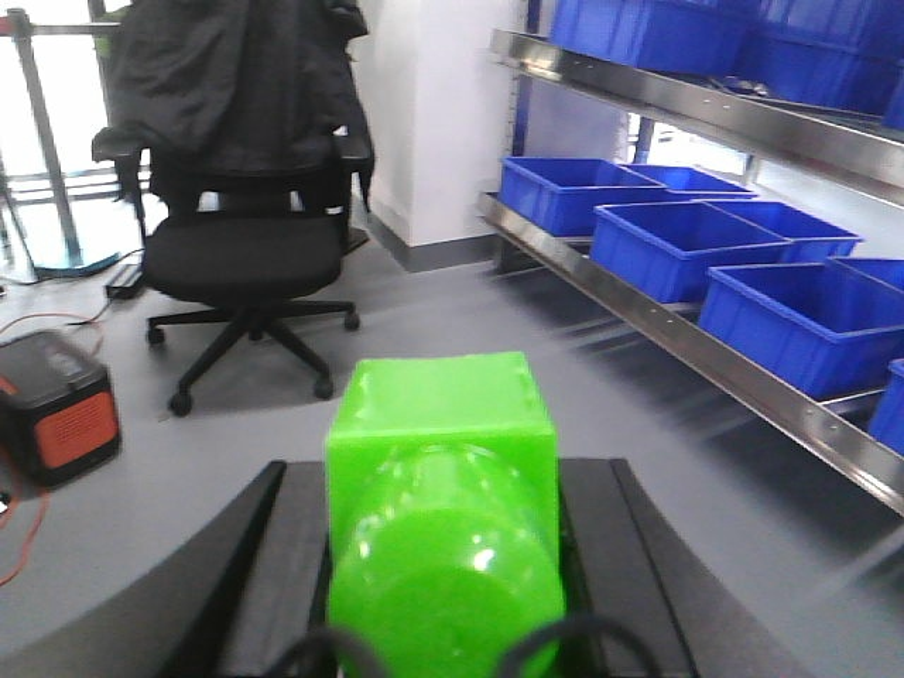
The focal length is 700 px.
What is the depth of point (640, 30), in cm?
162.6
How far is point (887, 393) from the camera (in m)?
1.313
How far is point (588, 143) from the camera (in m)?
2.659
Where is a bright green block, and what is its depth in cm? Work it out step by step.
Location: (439, 495)
Edges: (331, 522), (559, 512)
Size in pixels = sqrt((559 - 331)^2 + (522 - 512)^2) = 228 px
Physical size ≈ 3.1 cm
Distance from the camera = focal length * physical size / size in pixels = 700 * 3.1 / 228 = 9.5 cm
